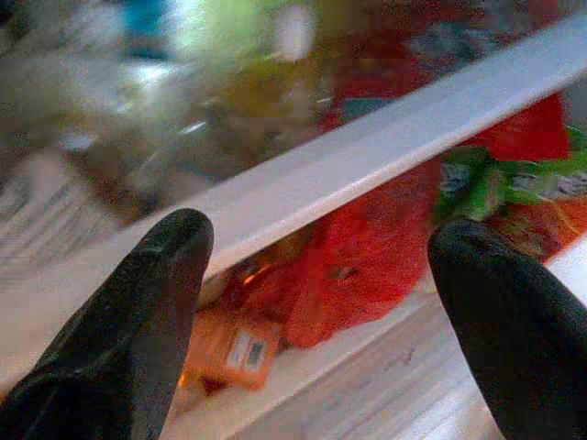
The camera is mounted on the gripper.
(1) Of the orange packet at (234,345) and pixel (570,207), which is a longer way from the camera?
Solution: pixel (570,207)
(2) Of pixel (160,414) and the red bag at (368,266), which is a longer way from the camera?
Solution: the red bag at (368,266)
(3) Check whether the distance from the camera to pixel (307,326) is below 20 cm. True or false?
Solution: false
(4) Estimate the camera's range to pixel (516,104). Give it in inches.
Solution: 6.7 in
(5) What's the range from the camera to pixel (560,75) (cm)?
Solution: 17.9 cm
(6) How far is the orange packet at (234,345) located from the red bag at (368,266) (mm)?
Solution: 114 mm
